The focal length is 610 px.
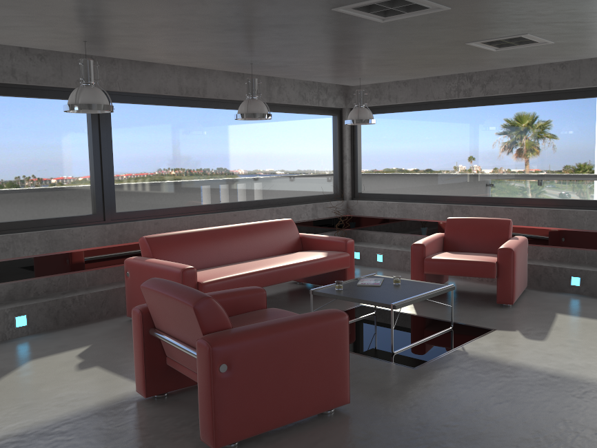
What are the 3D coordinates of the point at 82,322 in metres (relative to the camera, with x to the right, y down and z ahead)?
(-2.25, 1.03, 6.46)

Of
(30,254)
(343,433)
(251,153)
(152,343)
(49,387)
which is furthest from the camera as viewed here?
(251,153)

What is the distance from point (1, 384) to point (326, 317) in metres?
2.64

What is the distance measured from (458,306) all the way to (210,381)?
158 inches

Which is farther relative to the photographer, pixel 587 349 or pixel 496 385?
pixel 587 349

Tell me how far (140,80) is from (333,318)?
4441mm

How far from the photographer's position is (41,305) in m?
6.14

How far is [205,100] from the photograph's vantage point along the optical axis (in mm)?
7917

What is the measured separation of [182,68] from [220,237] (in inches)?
85.7

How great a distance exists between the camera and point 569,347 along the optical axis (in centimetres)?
521

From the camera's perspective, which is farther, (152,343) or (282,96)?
(282,96)

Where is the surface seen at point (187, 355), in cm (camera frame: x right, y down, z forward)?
(-72, 85, 396)

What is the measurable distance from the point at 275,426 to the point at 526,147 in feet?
19.1

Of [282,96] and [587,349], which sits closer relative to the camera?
[587,349]

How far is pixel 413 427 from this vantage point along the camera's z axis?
148 inches

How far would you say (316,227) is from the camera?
950cm

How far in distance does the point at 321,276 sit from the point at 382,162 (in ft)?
8.86

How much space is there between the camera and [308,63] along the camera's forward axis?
6.32m

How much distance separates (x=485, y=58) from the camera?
6123mm

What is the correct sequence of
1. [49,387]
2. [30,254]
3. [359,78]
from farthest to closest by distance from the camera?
[359,78] → [30,254] → [49,387]

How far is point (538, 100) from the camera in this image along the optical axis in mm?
7812

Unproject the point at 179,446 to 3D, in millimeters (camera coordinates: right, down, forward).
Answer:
(-698, 1306, 3619)

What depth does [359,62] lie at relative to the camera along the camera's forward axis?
6279 millimetres
